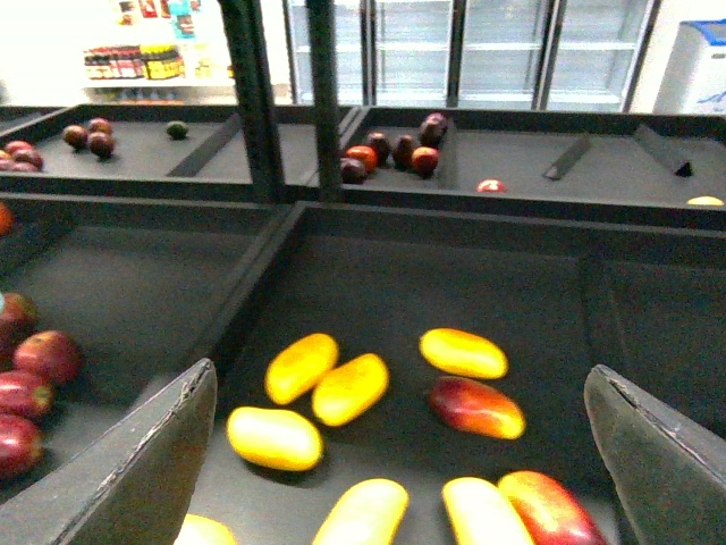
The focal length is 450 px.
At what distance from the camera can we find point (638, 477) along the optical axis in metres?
0.08

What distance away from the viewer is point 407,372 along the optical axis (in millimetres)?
642

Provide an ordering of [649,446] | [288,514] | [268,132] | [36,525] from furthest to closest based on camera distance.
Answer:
[268,132], [288,514], [649,446], [36,525]

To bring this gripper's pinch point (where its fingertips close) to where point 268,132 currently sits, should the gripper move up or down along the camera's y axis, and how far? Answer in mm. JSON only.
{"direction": "up", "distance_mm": 293}

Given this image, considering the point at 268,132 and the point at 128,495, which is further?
the point at 268,132

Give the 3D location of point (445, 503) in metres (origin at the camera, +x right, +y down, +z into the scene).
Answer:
(0.087, 0.239, 0.476)

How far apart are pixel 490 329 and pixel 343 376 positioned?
10.46 inches

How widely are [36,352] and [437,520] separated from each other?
22.41 inches

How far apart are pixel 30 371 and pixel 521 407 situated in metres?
0.66

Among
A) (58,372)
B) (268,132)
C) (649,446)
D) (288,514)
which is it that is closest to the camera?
(649,446)

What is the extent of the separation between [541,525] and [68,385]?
63.0 cm

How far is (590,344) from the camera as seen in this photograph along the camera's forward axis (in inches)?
26.52

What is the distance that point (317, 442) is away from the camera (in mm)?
516

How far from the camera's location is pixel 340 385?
58.0 cm

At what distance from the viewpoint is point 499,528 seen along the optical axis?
1.326 feet

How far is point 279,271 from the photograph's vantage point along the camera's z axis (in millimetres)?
829

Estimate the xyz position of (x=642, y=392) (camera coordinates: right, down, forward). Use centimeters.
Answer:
(5.4, 2.2, 8.6)

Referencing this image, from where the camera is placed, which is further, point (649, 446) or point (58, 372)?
point (58, 372)

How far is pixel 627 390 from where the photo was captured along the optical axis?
3.42 inches

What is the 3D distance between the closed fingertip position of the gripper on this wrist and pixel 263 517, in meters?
0.46

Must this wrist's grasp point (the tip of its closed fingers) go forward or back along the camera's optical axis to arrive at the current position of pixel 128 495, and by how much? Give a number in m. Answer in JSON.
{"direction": "back", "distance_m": 0.032}

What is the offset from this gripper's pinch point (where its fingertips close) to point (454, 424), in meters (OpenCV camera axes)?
(0.102, 0.153, 0.442)

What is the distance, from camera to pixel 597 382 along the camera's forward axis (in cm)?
9.6

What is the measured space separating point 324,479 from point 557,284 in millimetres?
544

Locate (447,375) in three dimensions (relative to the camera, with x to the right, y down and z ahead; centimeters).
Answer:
(11.8, 13.6, 63.4)

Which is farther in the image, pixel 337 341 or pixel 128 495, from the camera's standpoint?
pixel 337 341

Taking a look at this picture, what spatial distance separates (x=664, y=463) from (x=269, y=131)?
85.0 cm
